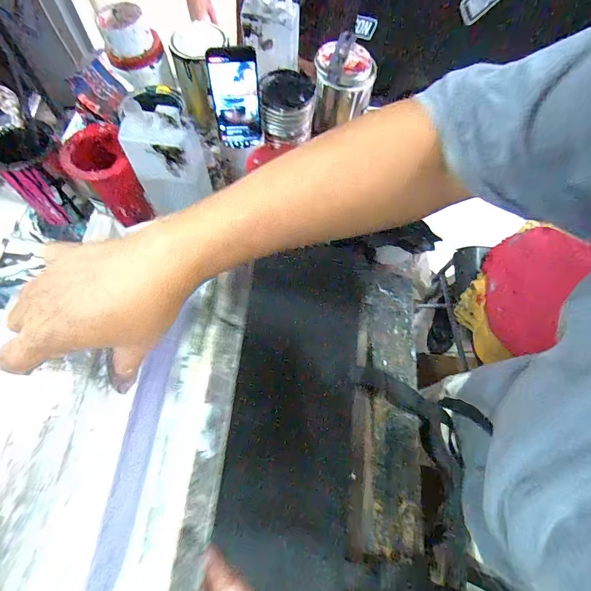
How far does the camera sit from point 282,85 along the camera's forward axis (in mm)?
618

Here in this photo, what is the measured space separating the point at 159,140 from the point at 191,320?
1.052 ft

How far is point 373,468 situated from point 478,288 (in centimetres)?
53.5

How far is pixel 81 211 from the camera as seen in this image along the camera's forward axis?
66.6cm

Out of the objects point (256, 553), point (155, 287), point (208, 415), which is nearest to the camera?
point (155, 287)

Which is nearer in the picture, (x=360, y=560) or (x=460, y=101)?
(x=460, y=101)

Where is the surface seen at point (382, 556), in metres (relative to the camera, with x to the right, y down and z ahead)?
(0.115, 0.345, 0.464)

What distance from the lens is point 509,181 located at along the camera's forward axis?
0.236m

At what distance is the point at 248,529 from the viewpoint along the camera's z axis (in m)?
0.452

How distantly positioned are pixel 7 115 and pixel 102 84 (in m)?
0.153

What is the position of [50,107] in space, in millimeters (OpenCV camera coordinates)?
(-401, -307, 574)

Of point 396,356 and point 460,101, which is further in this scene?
point 396,356

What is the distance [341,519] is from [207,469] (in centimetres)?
31.3

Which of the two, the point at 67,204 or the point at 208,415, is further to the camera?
the point at 67,204

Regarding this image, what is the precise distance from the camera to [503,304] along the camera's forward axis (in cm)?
80.7

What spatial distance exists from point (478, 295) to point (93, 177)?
816 mm

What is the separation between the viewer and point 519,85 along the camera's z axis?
216 mm

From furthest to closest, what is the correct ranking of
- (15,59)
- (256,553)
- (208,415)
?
(15,59) → (256,553) → (208,415)

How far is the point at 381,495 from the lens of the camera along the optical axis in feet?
1.649

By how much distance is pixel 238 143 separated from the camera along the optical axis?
0.643 m

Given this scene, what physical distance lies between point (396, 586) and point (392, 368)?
0.284 meters

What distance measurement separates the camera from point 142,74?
64.4cm

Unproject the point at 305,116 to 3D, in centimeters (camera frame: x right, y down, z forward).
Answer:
(1.8, -32.7, 64.1)
